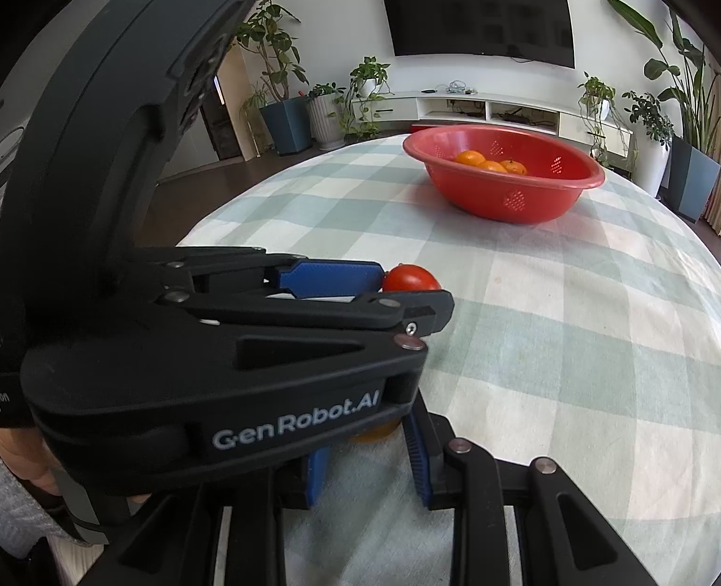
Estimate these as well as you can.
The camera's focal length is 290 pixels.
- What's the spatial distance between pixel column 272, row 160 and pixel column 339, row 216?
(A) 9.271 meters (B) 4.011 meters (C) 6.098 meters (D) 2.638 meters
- (D)
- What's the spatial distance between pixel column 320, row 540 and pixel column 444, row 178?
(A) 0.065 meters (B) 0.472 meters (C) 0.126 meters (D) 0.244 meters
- (D)
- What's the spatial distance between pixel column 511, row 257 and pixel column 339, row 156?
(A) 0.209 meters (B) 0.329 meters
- (B)
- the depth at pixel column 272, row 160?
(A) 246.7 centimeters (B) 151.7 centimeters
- (A)
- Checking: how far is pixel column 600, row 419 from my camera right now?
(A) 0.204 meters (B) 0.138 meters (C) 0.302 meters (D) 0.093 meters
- (D)
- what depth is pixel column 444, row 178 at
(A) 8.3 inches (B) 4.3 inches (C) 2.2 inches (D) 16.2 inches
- (A)
